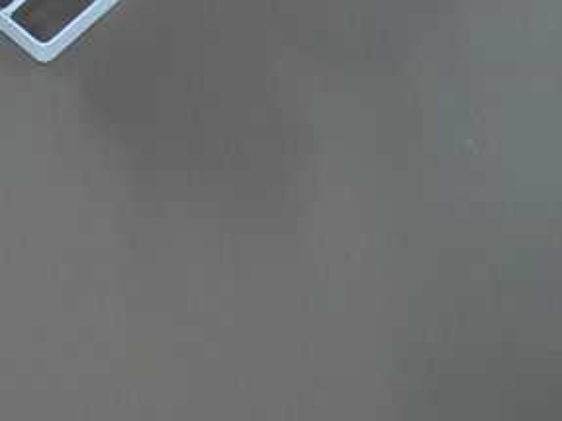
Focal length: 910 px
- Find the distance between the spot at pixel (316, 40) and the camera.
Options: 17cm | 28cm | 79cm | 47cm
- 47cm
- Distance of the spot at pixel (470, 32) from the lens?
Options: 12cm | 6cm | 50cm | 24cm
- 50cm
- Compare the spot at pixel (18, 345) with the spot at pixel (77, 12): which one is closer to the camera?
Options: the spot at pixel (18, 345) | the spot at pixel (77, 12)
- the spot at pixel (18, 345)
- What is the depth value of the spot at pixel (228, 32)?
Options: 80cm | 46cm
- 46cm
- What's the camera depth reading for the spot at pixel (453, 18)?
Options: 21cm | 33cm | 50cm | 76cm
- 50cm
- Between the spot at pixel (141, 222) and the spot at pixel (470, 32), what's the distance?
Options: 31cm | 67cm | 45cm | 21cm
- 21cm
- How much is the distance from the spot at pixel (18, 345) to the spot at pixel (228, 32)?
Options: 5cm | 19cm | 10cm
- 19cm
